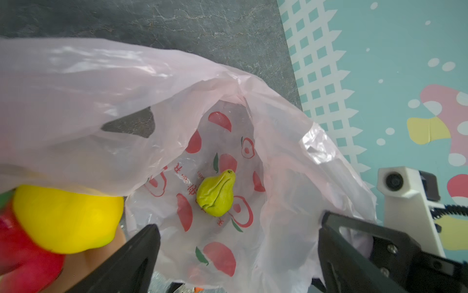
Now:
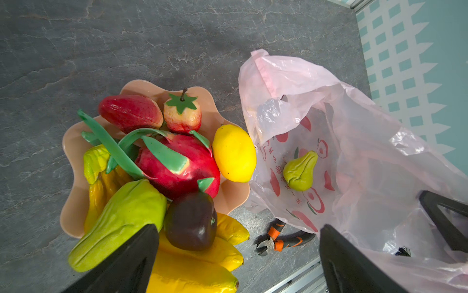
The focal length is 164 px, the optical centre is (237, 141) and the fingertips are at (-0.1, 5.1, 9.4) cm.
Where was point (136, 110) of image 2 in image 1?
out of view
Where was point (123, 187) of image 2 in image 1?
out of view
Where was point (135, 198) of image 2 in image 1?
out of view
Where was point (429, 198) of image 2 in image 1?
[331, 221]
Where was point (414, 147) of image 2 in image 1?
[326, 152]
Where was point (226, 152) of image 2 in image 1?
[33, 216]
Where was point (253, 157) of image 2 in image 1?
[107, 207]
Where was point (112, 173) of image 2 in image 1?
out of view
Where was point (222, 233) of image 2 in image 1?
out of view
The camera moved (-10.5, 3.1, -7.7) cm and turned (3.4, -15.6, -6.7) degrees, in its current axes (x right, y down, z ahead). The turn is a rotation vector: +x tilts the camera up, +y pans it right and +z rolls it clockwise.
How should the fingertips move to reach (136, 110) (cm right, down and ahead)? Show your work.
In image 1: out of view, so can't triangulate
Estimated depth ~ 20.3 cm
Right of the camera ~ -12.5 cm
Down from the camera ~ -3.6 cm
Offset = (right, down, depth) - fingertips = (-12.5, -3.6, 20.3) - (-0.1, 5.1, 9.4) = (-12.4, -8.7, 10.9) cm
If I closed now, would that point be between the fingertips? no
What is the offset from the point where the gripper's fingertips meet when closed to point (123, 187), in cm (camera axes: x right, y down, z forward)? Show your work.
In image 1: out of view, so can't triangulate
Estimated depth ~ 18.0 cm
Right of the camera ~ -12.5 cm
Down from the camera ~ 4.7 cm
Offset = (right, down, depth) - fingertips = (-12.5, 4.7, 18.0) - (-0.1, 5.1, 9.4) = (-12.4, -0.4, 8.6) cm
If I closed now, would that point be between the fingertips? no
